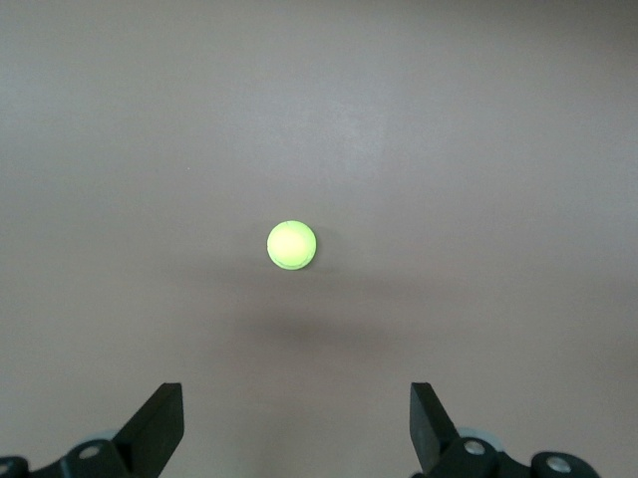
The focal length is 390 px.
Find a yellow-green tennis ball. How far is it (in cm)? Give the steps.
Position in the image: (291, 239)
Endpoints: (291, 220), (291, 269)
Span in the image = 269 − 220 = 49 px
Actual span ≈ 6.7 cm
Distance from the camera = focal length × actual span / span in the image = 390 × 6.7 / 49 = 53.3 cm
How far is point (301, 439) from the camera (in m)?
0.598
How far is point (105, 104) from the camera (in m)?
0.537
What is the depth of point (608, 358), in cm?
56.8
